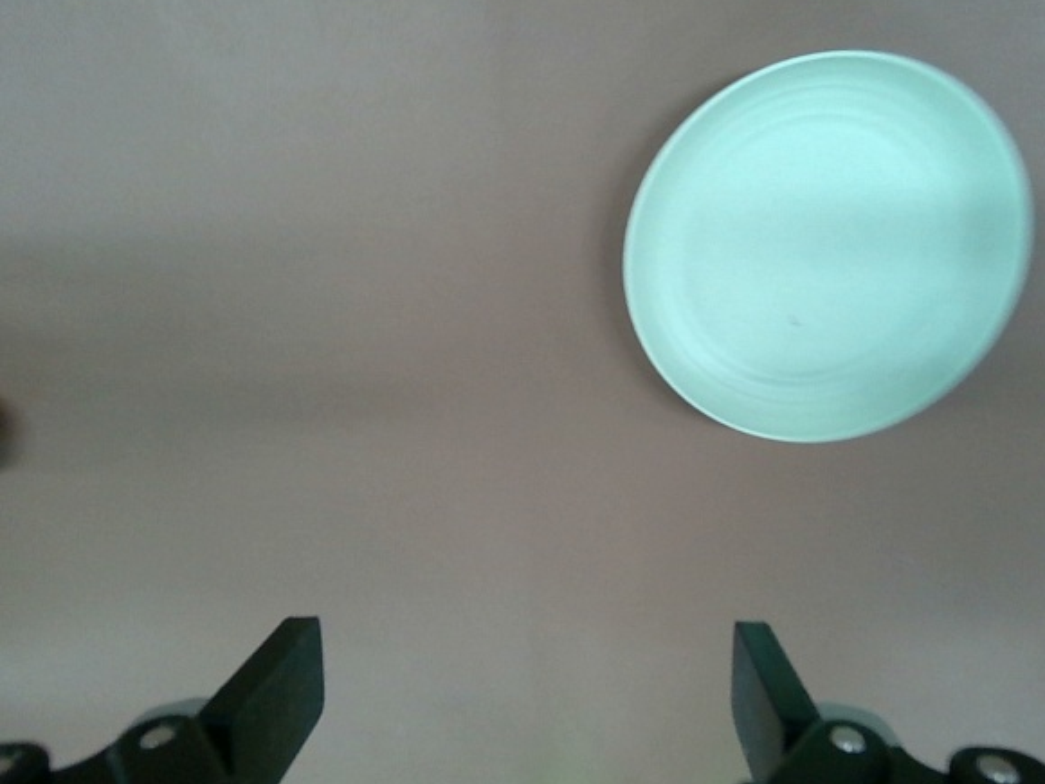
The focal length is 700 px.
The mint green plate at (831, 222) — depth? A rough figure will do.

41 centimeters

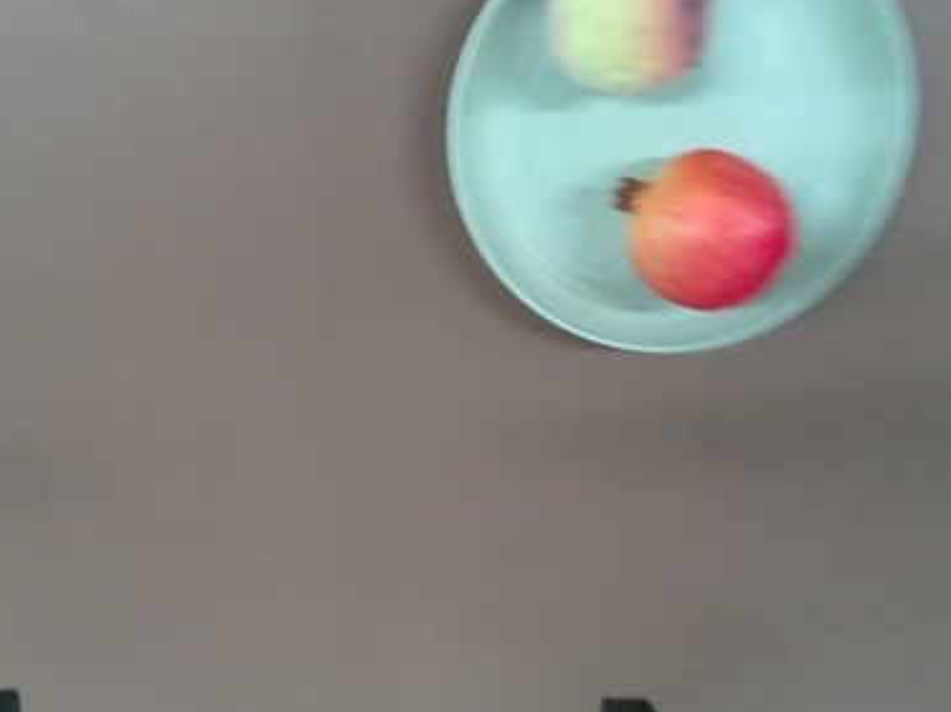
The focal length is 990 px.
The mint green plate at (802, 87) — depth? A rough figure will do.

49 centimeters

